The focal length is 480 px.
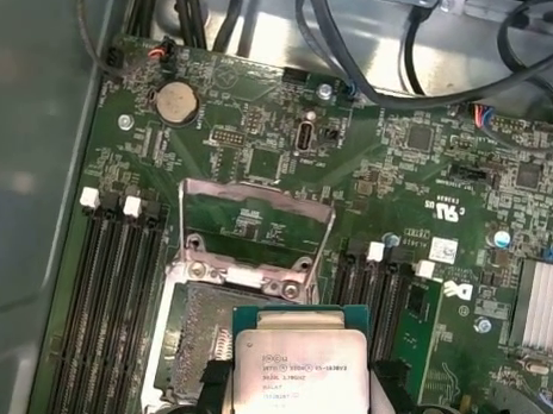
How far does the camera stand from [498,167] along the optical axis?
237mm

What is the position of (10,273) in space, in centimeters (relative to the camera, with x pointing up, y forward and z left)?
(-2.7, 19.3, 10.9)

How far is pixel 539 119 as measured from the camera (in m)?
0.250

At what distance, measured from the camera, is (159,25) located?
0.832 feet

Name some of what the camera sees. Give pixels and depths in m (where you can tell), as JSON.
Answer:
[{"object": "green circuit board", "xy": [256, 143], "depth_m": 0.237}, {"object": "cpu cover", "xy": [256, 194]}]

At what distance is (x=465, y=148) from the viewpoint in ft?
0.781

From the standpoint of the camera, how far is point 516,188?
238mm

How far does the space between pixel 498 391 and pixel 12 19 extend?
0.240m

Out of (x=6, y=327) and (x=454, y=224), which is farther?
(x=454, y=224)

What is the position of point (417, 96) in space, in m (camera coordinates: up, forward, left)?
(0.058, 0.248, -0.074)

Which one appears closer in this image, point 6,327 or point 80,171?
point 6,327

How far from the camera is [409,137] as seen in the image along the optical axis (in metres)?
0.238

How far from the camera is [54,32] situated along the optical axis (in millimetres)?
185

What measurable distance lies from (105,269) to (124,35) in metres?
0.118

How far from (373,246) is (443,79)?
10.4cm

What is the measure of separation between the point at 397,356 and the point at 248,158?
119mm

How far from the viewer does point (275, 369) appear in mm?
154
